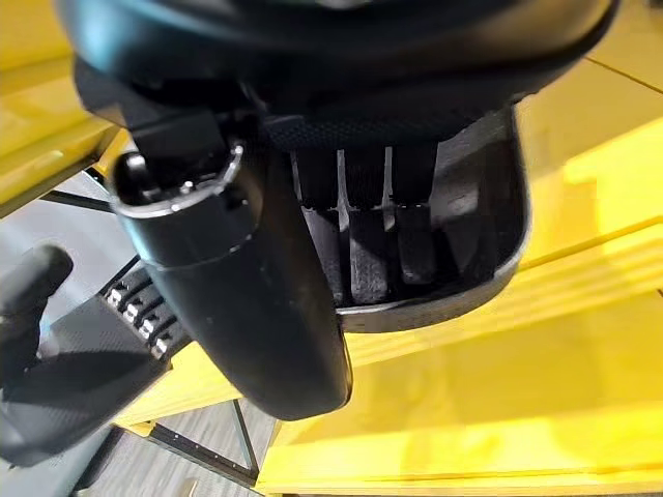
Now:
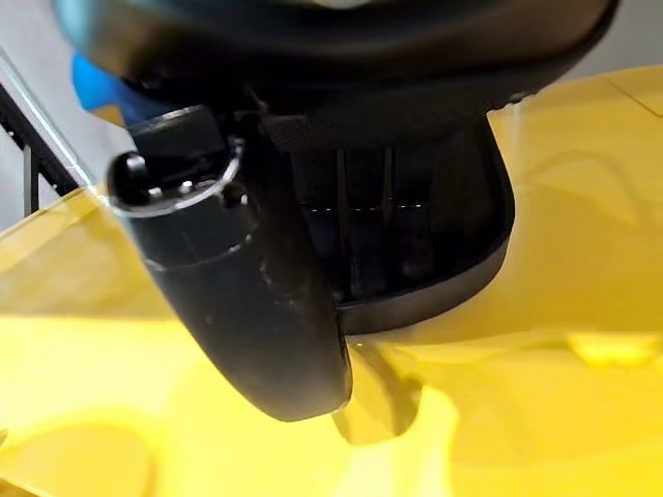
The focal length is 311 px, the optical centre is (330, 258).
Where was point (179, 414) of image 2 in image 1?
hidden
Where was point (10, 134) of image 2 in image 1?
hidden
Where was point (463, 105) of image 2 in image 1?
on the gripper
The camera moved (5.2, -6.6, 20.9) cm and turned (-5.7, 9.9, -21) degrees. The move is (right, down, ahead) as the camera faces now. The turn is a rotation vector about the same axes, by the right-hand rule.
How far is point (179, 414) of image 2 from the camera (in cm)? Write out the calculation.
Match in image 1: hidden, so can't triangulate
Depth ≈ 14.8 cm
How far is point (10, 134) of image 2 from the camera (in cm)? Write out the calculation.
Match in image 1: hidden, so can't triangulate
Depth ≈ 63.6 cm
